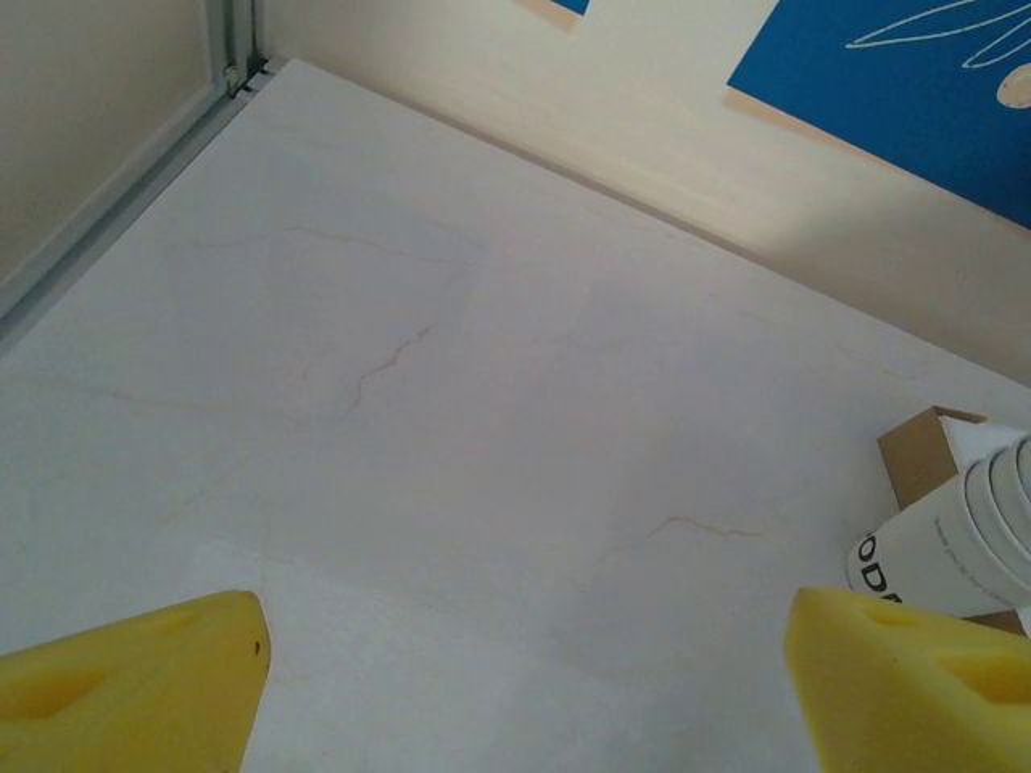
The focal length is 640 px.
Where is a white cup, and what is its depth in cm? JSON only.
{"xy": [986, 506], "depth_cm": 34.4}
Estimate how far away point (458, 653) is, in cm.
33.5
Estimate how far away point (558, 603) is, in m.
0.37
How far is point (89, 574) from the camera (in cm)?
30.2
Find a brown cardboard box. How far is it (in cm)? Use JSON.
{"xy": [914, 450], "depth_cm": 48.5}
